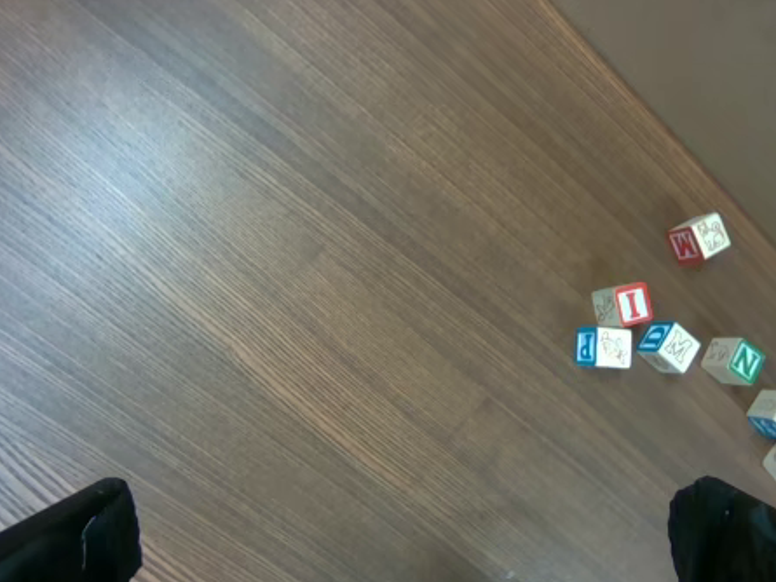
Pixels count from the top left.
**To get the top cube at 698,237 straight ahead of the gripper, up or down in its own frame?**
down

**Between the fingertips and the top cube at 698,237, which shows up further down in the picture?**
the fingertips

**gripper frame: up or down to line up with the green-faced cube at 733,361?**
down

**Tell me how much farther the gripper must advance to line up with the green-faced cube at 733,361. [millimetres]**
324 millimetres

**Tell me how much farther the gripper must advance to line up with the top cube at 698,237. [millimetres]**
368 millimetres

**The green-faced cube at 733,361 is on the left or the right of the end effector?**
right

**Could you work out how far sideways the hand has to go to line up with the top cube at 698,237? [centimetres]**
right 23.0 centimetres

